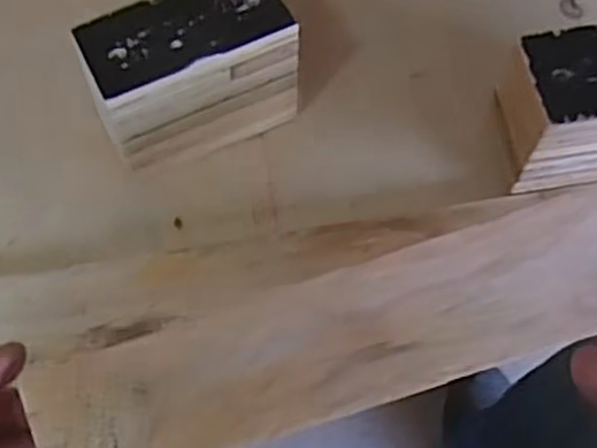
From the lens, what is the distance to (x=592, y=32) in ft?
1.476

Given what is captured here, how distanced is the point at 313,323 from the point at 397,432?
2.391 feet

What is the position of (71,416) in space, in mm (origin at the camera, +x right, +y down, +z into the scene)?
(-93, 79, 314)

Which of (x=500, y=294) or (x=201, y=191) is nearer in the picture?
(x=500, y=294)

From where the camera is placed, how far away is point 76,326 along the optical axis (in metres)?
0.439

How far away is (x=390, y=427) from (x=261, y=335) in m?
0.734

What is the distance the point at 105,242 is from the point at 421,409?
2.146 ft

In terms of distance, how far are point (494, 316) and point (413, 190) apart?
0.168m

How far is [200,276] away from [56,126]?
0.508 ft

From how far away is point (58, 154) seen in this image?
507 millimetres

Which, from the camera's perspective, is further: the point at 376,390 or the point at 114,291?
the point at 114,291

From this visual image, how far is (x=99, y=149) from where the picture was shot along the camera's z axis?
1.663ft

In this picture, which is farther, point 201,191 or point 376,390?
point 201,191

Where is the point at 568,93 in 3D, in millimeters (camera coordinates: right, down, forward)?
(142, -69, 432)

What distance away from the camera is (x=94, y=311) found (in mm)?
446

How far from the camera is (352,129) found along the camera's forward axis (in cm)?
52.7

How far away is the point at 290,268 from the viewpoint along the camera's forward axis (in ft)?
1.488

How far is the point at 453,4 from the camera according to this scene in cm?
56.1

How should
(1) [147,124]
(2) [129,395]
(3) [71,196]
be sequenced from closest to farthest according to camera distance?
1. (2) [129,395]
2. (1) [147,124]
3. (3) [71,196]

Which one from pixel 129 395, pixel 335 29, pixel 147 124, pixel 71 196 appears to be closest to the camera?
pixel 129 395

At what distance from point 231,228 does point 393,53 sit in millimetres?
171

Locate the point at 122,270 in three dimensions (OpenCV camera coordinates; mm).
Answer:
(-107, 28, 465)

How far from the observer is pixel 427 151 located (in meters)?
0.514
